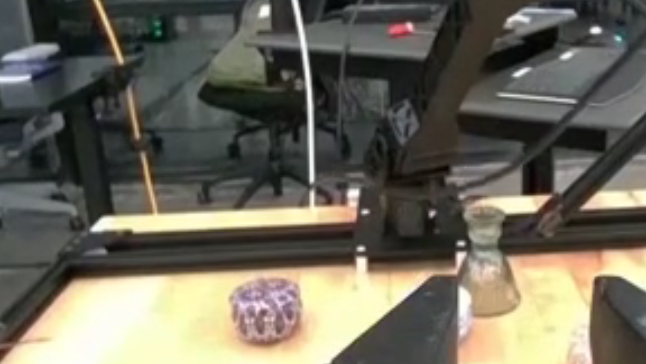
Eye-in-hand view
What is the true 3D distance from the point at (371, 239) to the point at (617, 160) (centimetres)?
Roughly 28.7 cm.

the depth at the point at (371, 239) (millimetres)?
Roughly 804 mm.

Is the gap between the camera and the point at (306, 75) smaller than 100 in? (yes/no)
Yes.

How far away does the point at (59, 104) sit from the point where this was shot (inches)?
Roughly 82.9 in.

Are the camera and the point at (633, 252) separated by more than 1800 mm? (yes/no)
No.

